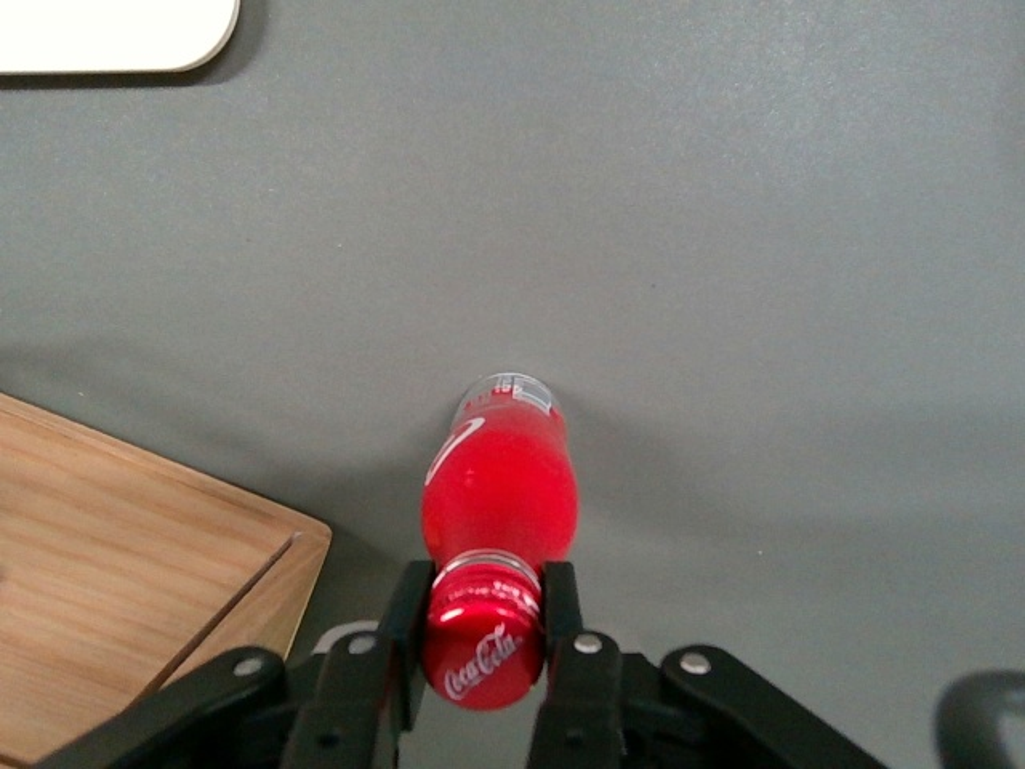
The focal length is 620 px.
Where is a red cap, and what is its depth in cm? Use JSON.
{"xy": [482, 652], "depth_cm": 12.6}
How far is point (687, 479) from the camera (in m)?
0.312
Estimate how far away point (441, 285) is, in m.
0.293
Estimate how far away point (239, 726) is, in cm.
9.7
